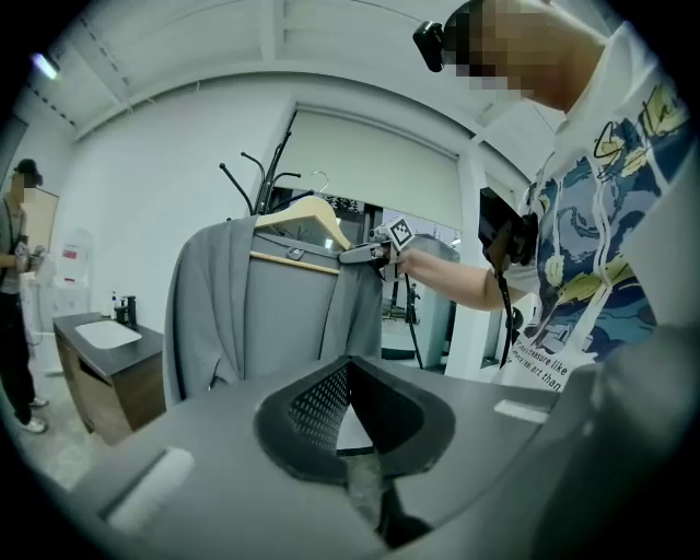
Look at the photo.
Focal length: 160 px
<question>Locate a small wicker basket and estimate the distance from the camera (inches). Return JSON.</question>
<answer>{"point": null, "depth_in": null}</answer>
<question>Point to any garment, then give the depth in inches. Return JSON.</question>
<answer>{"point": [273, 317], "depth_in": 12.1}</answer>
